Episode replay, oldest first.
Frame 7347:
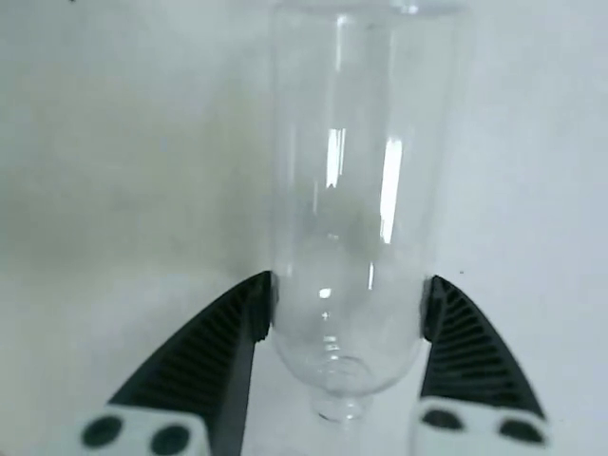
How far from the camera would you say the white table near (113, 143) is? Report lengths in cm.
13.4
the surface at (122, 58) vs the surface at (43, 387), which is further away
surface at (43, 387)
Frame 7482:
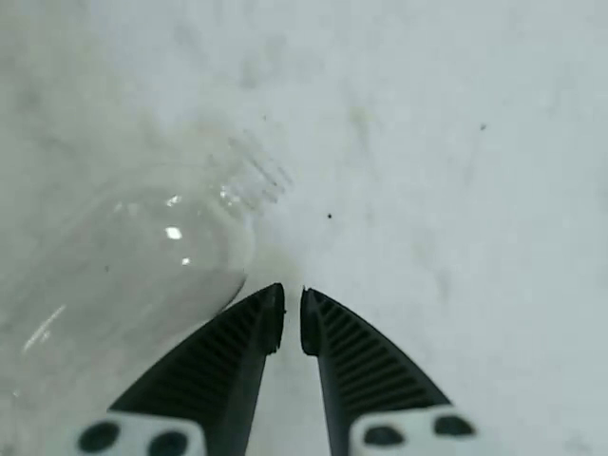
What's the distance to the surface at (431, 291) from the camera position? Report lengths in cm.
14.2
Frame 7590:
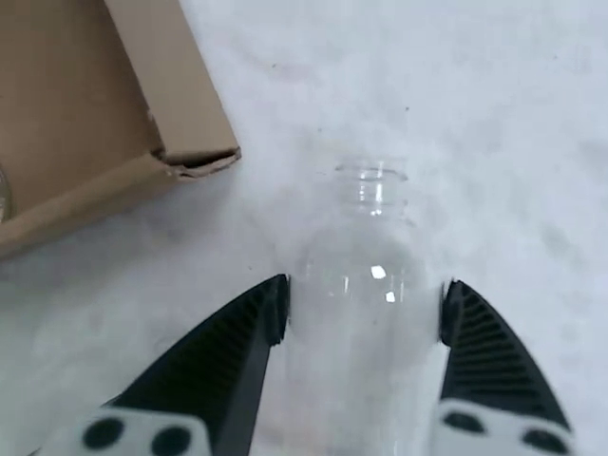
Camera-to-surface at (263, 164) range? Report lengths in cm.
12.6
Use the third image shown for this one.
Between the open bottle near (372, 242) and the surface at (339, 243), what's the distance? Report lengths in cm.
0.9
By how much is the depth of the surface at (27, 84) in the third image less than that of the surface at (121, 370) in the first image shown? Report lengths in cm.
3.2
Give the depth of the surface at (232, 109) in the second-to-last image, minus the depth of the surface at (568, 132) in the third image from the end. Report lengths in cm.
-2.8
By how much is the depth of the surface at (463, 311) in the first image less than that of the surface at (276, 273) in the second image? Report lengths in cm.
2.9
